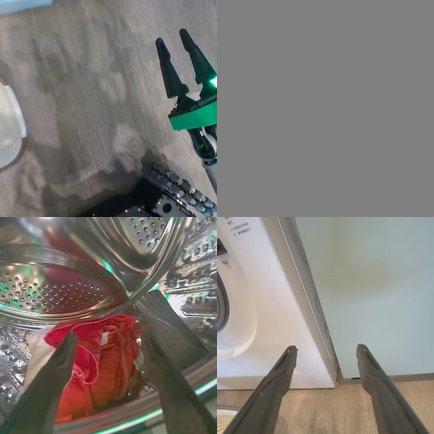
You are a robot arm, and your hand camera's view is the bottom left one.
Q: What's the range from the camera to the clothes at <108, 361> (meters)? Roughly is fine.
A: 0.25 m.
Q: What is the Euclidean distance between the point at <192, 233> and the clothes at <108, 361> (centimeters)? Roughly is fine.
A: 26 cm.
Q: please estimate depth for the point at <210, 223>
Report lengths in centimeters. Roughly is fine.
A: 23 cm.
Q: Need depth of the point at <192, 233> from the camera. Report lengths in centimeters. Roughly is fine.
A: 27 cm.
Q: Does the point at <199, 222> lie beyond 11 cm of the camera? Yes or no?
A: Yes.
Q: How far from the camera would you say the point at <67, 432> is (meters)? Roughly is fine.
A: 0.17 m.
